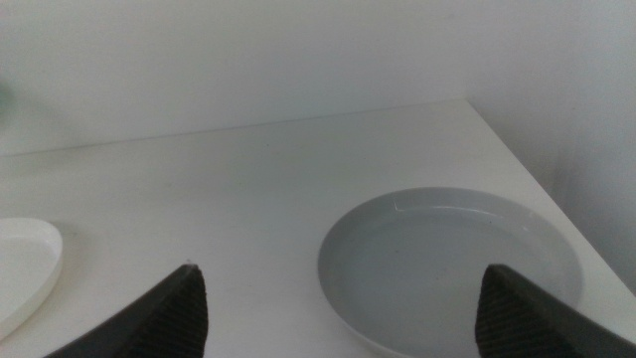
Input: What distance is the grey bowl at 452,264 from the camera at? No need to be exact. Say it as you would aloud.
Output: Three hundred fifty-six millimetres
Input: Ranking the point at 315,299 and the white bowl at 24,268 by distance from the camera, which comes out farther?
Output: The white bowl at 24,268
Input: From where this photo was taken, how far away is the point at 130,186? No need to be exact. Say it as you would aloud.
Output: Five hundred twenty-four millimetres
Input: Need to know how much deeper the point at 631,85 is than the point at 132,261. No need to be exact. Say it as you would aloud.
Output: Seventy-six millimetres
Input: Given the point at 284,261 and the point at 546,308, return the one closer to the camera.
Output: The point at 546,308
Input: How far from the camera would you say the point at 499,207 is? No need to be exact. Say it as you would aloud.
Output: Three hundred ninety-three millimetres
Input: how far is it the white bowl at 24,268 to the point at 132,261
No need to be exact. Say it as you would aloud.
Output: Ninety-eight millimetres
